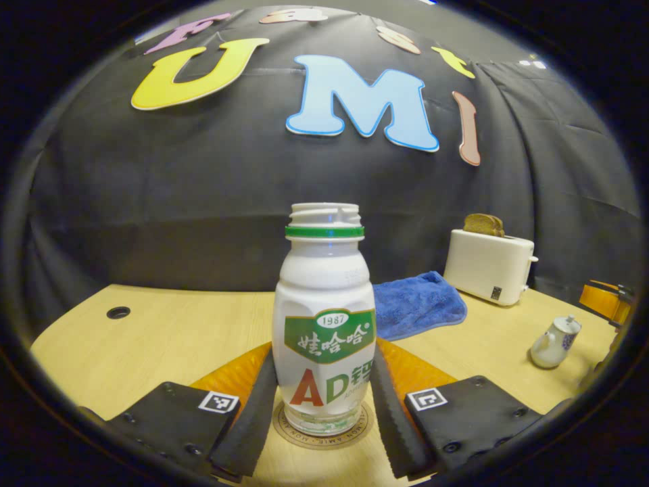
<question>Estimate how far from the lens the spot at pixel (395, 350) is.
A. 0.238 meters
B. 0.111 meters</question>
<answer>B</answer>
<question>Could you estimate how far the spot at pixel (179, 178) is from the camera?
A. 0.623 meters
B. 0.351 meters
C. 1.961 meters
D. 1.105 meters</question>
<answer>B</answer>
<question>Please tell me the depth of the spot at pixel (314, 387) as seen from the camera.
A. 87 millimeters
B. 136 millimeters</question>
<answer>A</answer>
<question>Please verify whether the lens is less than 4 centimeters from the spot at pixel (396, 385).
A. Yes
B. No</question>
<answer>B</answer>
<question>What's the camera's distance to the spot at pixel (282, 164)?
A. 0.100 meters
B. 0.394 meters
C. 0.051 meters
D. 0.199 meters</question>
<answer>B</answer>
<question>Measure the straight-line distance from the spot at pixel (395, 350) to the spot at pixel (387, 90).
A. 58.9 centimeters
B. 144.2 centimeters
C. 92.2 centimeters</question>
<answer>A</answer>
